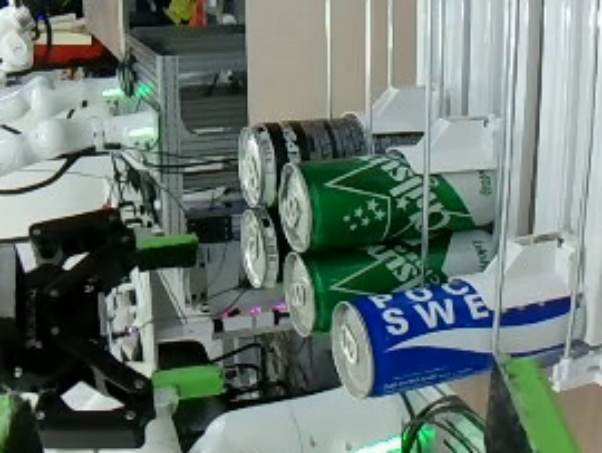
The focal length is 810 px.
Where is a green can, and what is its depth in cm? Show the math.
Location: (357, 201)
Edges: (382, 154), (391, 240)
Span in the image = √((391 − 382)² + (240 − 154)²) = 86 px
Physical span ≈ 5.2 cm
Depth = focal length × physical span ÷ span in the image = 810 × 5.2 ÷ 86 = 49.0 cm
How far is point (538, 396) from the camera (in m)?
0.132
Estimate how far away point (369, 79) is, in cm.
64.4
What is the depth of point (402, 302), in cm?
40.6
